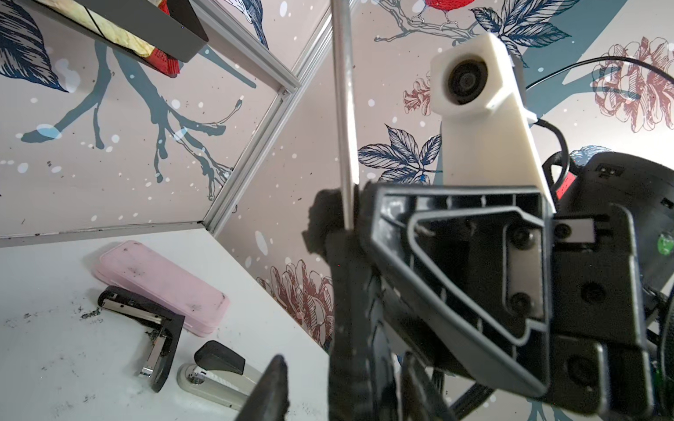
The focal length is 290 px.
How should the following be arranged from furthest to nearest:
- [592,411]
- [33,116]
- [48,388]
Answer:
1. [33,116]
2. [48,388]
3. [592,411]

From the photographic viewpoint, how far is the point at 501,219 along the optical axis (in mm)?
105

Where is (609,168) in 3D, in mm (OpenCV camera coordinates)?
(152, -22, 162)

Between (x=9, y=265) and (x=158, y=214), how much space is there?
0.285m

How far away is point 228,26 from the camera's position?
0.494 metres

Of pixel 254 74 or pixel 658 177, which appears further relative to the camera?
pixel 254 74

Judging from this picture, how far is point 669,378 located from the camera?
0.544 feet

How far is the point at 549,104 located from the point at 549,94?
0.057 ft

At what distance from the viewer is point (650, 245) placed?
0.485 ft

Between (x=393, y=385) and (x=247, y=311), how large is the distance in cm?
58.2

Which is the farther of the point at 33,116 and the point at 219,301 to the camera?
the point at 219,301

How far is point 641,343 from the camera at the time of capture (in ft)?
0.298

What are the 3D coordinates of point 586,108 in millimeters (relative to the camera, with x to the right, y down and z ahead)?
(476, -184, 548)

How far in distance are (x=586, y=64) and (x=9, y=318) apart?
0.951m

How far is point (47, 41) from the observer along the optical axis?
36.2 cm

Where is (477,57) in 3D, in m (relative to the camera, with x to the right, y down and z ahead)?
(0.066, -0.068, 0.135)

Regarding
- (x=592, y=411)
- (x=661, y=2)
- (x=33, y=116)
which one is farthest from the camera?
(x=661, y=2)

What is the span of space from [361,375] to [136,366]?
1.449ft

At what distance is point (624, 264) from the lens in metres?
0.098

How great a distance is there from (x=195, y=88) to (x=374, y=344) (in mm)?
613

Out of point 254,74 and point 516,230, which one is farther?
point 254,74

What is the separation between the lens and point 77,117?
1.436 ft

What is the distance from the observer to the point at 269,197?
2.584 feet
